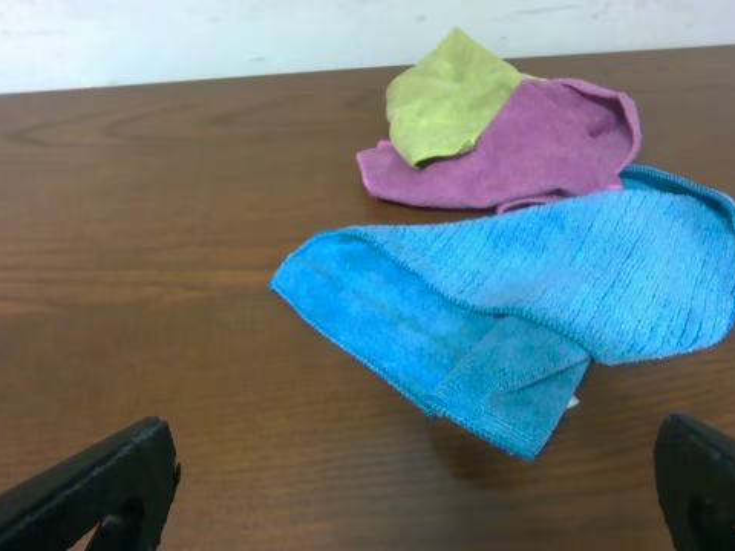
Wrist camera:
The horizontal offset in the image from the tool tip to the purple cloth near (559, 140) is 10.3 centimeters right.
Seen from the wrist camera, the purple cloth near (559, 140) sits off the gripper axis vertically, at 1.2 centimeters up.
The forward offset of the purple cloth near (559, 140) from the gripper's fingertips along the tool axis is 27.9 centimeters.
